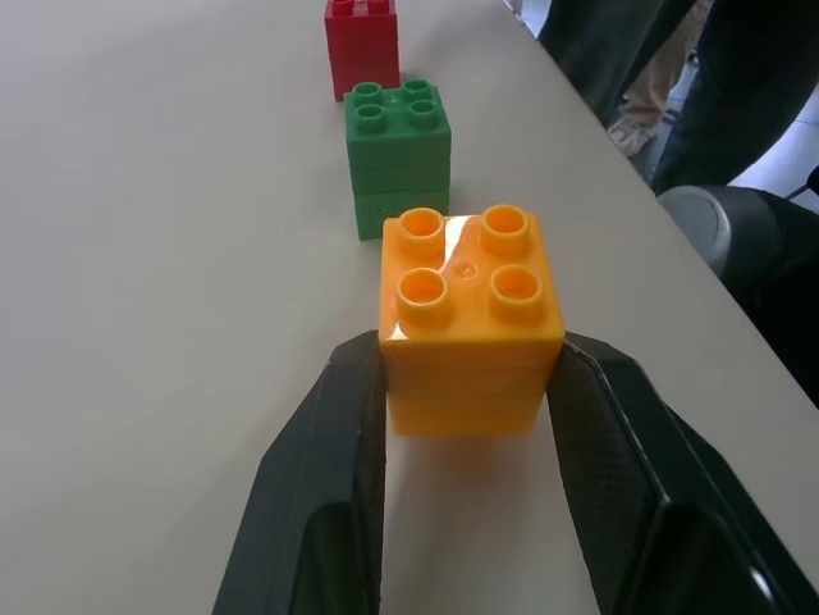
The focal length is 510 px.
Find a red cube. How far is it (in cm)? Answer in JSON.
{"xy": [362, 26], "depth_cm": 21.0}
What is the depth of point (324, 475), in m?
0.063
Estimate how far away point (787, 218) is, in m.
0.321
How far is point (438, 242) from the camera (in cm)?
9.8
